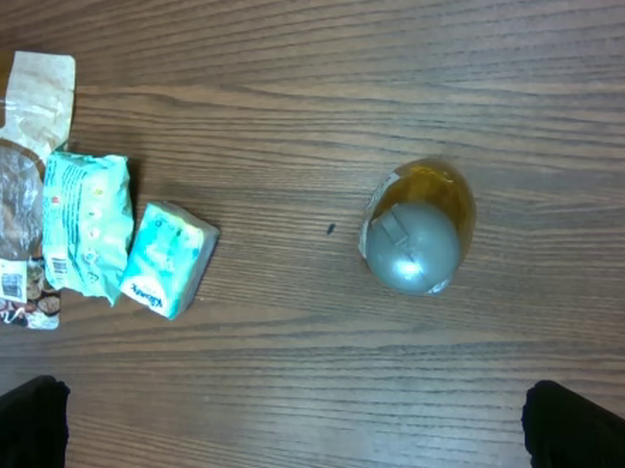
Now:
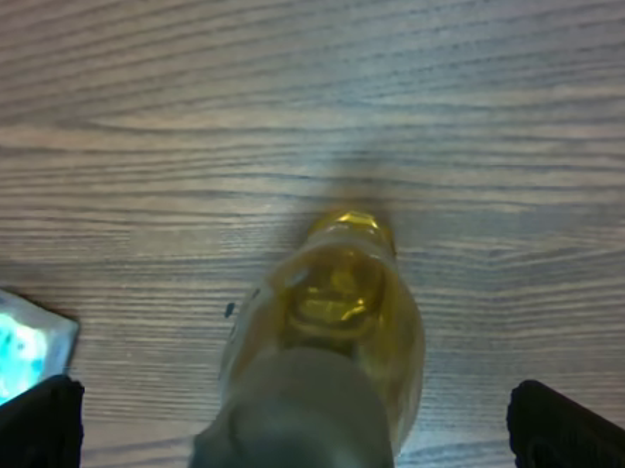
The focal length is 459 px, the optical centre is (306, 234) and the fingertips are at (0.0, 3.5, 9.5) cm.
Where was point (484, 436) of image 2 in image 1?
[508, 337]
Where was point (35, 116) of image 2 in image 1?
[206, 80]
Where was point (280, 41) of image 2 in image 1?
[388, 37]
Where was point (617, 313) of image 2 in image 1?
[620, 254]
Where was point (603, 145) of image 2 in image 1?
[622, 128]
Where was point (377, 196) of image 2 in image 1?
[448, 154]
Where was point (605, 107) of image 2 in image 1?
out of view
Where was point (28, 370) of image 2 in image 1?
[191, 255]
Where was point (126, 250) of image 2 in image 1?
[260, 180]
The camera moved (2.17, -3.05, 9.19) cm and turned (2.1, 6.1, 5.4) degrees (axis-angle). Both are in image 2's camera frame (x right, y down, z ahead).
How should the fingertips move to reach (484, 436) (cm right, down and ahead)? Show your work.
Same point in image 1: (508, 337)
Lens distortion: small
With the camera's turn undone = (508, 337) rotated by (-2.1, -6.1, -5.4) degrees = (463, 334)
Shift in y = 334 - 436 = -102 px
Pixels from centre = 334 - 234 = 100 px
Depth = (focal length * move down - pixels from centre * move ahead) / shift = (459 * (-3.05) - 100 * 9.19) / (-102) = (-1399.95 - 919) / (-102) = -2318.95 / (-102) = 22.7 cm
Right of the camera = (x - centre x) * depth / focal length = (484 - 306) * 22.7 / 459 = 8.8 cm
Down from the camera = (y - centre y) * depth / focal length = (436 - 234) * 22.7 / 459 = 10.0 cm
Offset = (right, down, depth) - fingertips = (8.8, 10.0, 22.7) - (0.0, 3.5, 9.5) = (8.8, 6.5, 13.2) cm
Between the fingers? no
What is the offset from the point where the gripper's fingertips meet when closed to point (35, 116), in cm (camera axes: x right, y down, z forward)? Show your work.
Same point in image 1: (206, 80)
Lens distortion: small
With the camera's turn undone = (206, 80) rotated by (-2.1, -6.1, -5.4) degrees = (141, 107)
Shift in x = 141 - 35 = 106 px
Pixels from centre = 141 - 306 = -165 px
Depth = (focal length * move right - pixels from centre * move ahead) / shift = (459 * 2.17 - (-165) * 9.19) / 106 = (996.03 - (-1516.35)) / 106 = 2512.38 / 106 = 23.7 cm
Right of the camera: about -14.1 cm
Down from the camera: about -6.2 cm
Offset = (right, down, depth) - fingertips = (-14.1, -6.2, 23.7) - (0.0, 3.5, 9.5) = (-14.1, -9.7, 14.2) cm
Between the fingers? no
